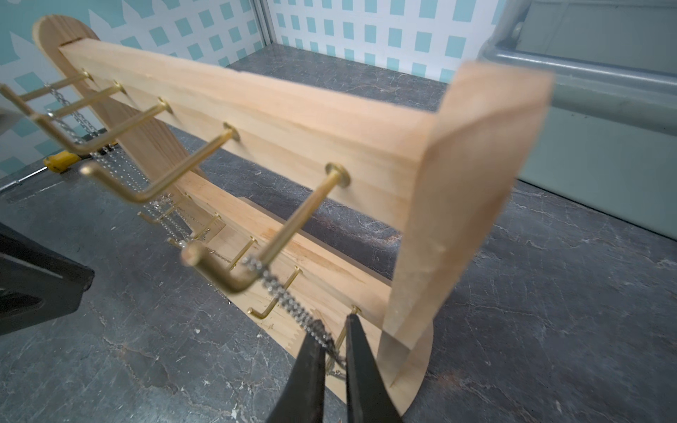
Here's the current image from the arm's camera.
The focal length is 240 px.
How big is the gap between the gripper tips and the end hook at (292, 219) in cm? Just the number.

6.6

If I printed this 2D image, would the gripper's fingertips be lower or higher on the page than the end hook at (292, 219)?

lower

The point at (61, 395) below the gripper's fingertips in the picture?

yes

